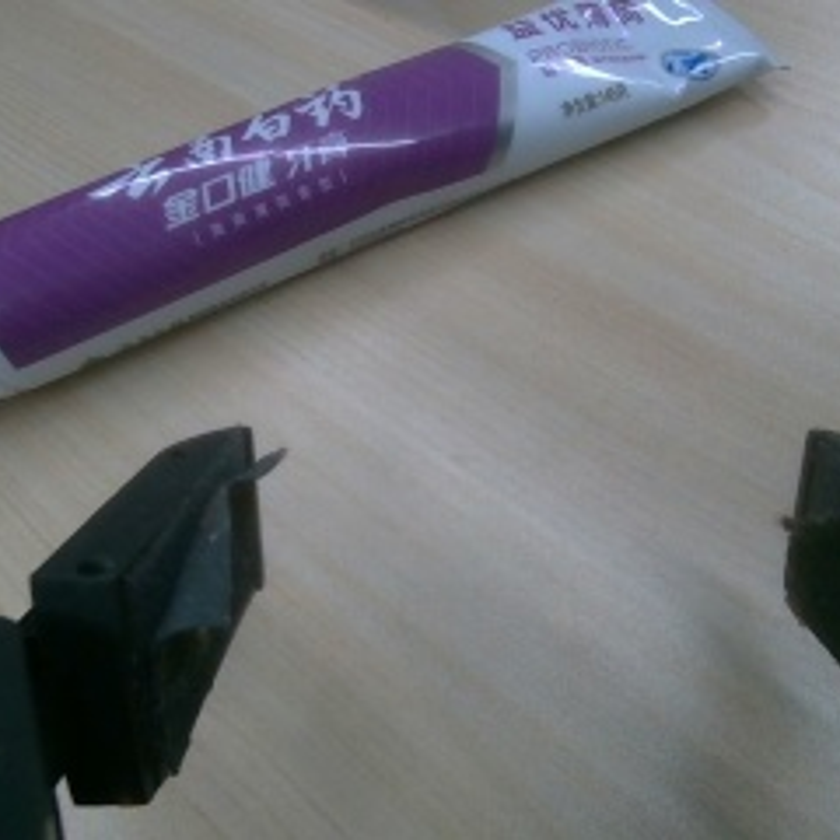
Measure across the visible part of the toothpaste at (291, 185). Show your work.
Physical span ≈ 3.0 cm
Endpoints: (262, 113), (324, 262)
Span in pixels = √((324 - 262)² + (262 - 113)²) = 161 px
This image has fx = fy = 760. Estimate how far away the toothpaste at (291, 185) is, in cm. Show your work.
Depth = focal length × physical span / span in pixels = 760 × 3.0 / 161 = 14.2 cm
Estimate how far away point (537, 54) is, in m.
0.160
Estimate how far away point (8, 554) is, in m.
0.136
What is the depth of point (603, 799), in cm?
10.9
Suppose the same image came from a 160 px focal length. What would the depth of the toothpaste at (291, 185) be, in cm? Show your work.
Depth = focal length × physical span / span in pixels = 160 × 3.0 / 161 = 3.0 cm
